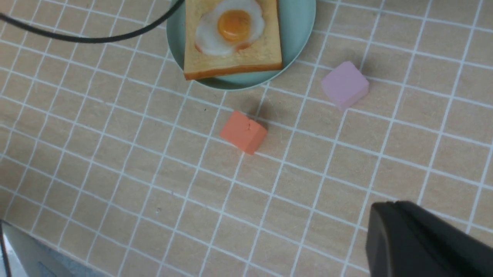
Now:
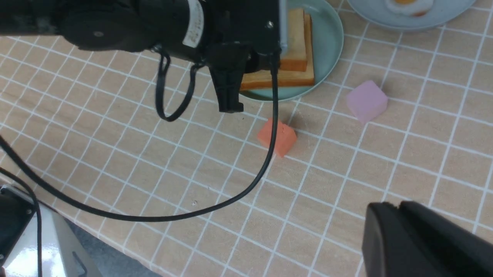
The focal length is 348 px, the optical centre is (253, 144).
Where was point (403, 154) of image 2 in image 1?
[388, 145]
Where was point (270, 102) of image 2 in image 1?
[234, 91]
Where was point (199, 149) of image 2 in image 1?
[157, 148]
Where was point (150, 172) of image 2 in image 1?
[106, 177]
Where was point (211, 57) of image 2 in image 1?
moved
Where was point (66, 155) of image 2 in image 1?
[11, 160]
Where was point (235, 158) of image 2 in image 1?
[200, 157]
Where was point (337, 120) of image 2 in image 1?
[312, 107]
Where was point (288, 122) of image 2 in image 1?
[256, 112]
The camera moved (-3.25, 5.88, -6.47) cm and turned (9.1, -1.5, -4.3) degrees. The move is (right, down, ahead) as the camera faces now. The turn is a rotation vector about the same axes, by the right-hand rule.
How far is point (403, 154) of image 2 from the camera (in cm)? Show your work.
In image 1: (388, 145)
Lens distortion: small
With the camera's turn undone = (388, 145) rotated by (-9.1, 1.5, 4.3) degrees = (398, 212)
Disparity in y = 212 - 154 = 58 px
Pixels from centre = 212 - 144 = 68 px
Depth = (focal length * move down - pixels from centre * move ahead) / disparity = (348 * 5.88 - 68 * (-6.47)) / 58 = (2046.24 - (-439.96)) / 58 = 2486.2 / 58 = 42.9 cm
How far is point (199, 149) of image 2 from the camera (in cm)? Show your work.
In image 1: (157, 148)
Lens distortion: small
With the camera's turn undone = (157, 148) rotated by (-9.1, 1.5, 4.3) degrees = (163, 197)
Disparity in y = 197 - 149 = 48 px
Pixels from centre = 197 - 144 = 53 px
Depth = (focal length * move down - pixels from centre * move ahead) / disparity = (348 * 5.88 - 53 * (-6.47)) / 48 = (2046.24 - (-342.91)) / 48 = 2389.15 / 48 = 49.8 cm
